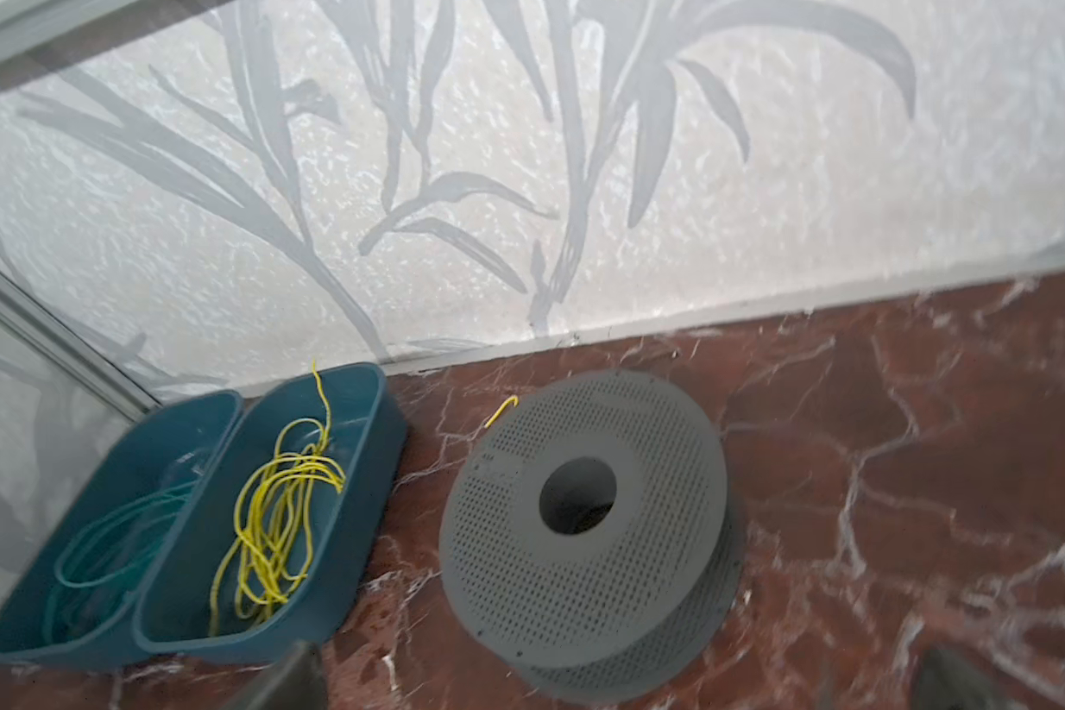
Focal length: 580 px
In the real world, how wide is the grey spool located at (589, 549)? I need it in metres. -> 0.189 meters.
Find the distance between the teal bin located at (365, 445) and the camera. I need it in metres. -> 0.494 meters.
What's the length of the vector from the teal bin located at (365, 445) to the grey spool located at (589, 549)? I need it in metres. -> 0.238 meters.
